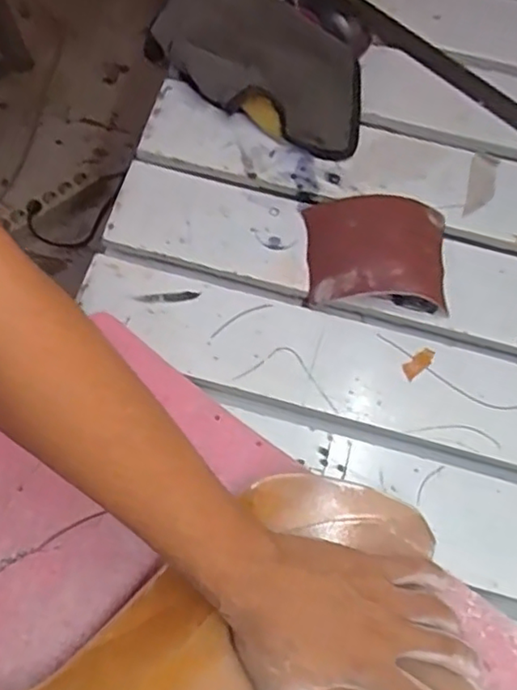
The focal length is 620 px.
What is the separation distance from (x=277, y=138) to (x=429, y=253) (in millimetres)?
185

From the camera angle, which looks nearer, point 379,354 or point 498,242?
point 379,354

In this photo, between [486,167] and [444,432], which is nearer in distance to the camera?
[444,432]

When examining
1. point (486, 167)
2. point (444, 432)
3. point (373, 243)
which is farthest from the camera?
point (486, 167)

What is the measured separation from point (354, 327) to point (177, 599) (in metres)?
0.27

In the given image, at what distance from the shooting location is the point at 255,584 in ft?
1.14

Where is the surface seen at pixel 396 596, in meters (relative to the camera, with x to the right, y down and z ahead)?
(0.087, 0.160, 0.375)

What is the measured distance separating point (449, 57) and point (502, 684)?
58.8 cm

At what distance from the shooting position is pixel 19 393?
270mm

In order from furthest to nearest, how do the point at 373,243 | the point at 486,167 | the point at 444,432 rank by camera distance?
1. the point at 486,167
2. the point at 373,243
3. the point at 444,432

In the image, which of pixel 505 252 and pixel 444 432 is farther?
pixel 505 252

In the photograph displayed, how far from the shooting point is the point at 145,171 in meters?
0.60

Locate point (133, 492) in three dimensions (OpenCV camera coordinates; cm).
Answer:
(-6.4, 7.7, 30.8)

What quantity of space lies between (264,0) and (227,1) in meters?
0.04

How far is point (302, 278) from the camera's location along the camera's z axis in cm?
55.9

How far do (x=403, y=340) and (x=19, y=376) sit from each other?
0.36 m

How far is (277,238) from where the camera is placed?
578 mm

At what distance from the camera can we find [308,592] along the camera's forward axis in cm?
36.1

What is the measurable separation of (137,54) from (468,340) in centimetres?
149.5

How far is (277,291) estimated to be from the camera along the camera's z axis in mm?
559

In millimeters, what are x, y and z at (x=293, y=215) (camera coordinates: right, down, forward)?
(31, -112, 589)

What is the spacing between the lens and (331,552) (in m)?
0.39

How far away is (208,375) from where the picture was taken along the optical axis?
0.52 meters
